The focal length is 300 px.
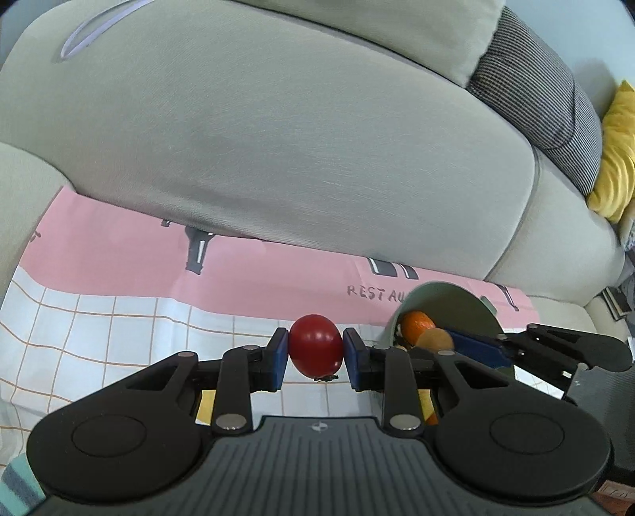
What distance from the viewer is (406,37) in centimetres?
30.9

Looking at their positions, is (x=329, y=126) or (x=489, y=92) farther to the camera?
(x=489, y=92)

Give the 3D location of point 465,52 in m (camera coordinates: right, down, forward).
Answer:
(0.223, -0.326, 0.334)

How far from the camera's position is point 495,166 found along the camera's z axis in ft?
1.365

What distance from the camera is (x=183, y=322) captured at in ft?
0.866

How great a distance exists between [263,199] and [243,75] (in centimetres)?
15.7

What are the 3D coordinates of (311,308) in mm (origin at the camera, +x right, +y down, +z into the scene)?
(-11, 53, 345)

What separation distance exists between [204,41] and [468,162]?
15.78 inches

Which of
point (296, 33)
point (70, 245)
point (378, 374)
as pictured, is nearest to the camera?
point (378, 374)

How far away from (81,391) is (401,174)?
442 mm

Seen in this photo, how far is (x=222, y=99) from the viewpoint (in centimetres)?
28.9

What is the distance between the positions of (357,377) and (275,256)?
0.293 meters

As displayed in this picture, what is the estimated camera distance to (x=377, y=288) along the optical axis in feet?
1.314

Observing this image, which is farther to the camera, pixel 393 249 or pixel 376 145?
pixel 393 249

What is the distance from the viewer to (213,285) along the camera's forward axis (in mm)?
306

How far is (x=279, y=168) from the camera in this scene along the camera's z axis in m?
0.346

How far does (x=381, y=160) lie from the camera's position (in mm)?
369

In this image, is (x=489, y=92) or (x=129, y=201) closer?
(x=129, y=201)

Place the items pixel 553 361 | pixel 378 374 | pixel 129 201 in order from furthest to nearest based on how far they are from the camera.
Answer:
pixel 129 201
pixel 553 361
pixel 378 374

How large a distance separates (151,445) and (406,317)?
0.328 m

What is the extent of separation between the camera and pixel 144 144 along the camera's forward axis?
0.957ft

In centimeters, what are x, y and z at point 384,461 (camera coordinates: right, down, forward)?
(1.2, 3.9, 4.8)

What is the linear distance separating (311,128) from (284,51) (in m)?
0.103
